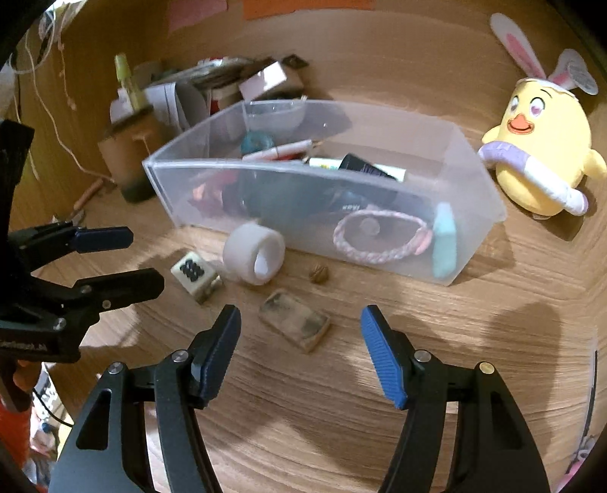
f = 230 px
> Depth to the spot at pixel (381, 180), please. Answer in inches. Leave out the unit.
4.2
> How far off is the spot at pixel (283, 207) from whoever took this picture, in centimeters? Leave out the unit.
14.8
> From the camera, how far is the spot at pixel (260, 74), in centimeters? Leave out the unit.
25.5
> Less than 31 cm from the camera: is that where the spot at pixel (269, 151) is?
yes
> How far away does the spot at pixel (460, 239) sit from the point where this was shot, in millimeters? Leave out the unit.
112
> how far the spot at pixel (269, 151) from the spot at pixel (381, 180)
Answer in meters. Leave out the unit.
0.148
